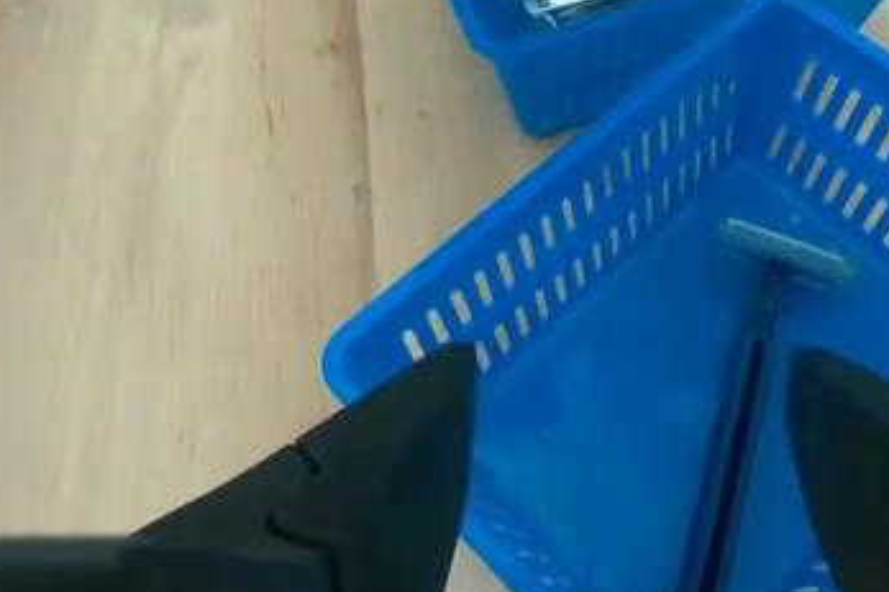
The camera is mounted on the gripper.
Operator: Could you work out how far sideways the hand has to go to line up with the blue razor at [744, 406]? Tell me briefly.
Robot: Approximately 3.5 centimeters right.
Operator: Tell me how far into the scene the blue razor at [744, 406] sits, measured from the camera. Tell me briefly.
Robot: Around 21.4 centimeters.
